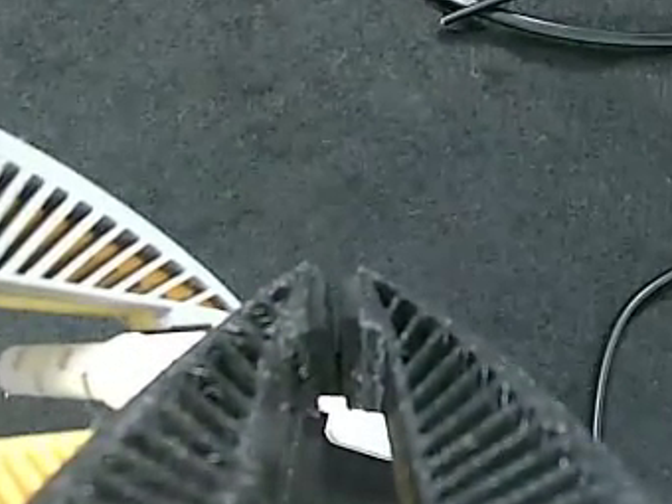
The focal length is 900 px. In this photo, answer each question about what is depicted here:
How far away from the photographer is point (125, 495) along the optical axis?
0.297ft

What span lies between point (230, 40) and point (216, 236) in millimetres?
62

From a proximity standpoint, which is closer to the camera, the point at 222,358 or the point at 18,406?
the point at 222,358

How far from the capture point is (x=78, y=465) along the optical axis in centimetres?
9.4

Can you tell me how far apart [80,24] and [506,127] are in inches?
5.32

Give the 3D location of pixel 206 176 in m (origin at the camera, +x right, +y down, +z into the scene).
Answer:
(-0.038, -0.022, 0.269)

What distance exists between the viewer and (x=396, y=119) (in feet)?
0.92

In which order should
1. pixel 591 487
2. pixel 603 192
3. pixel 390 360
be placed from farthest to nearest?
pixel 603 192, pixel 390 360, pixel 591 487

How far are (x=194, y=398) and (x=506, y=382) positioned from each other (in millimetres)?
36

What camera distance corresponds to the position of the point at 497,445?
0.315ft

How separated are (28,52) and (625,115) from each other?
0.19m

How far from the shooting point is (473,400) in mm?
104

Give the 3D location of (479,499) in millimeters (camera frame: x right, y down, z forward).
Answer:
(14, 25, 90)

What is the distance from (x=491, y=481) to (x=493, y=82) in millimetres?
213

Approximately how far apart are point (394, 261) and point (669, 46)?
12.3cm

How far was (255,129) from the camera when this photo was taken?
273mm

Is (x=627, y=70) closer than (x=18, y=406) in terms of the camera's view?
No

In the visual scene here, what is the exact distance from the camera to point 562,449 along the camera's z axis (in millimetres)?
94

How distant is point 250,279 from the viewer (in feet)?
0.87

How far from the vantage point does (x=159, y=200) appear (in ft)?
0.87

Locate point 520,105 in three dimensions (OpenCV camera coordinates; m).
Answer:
(0.060, -0.048, 0.286)

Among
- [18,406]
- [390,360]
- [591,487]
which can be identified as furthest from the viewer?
[18,406]

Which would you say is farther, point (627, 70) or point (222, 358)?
point (627, 70)
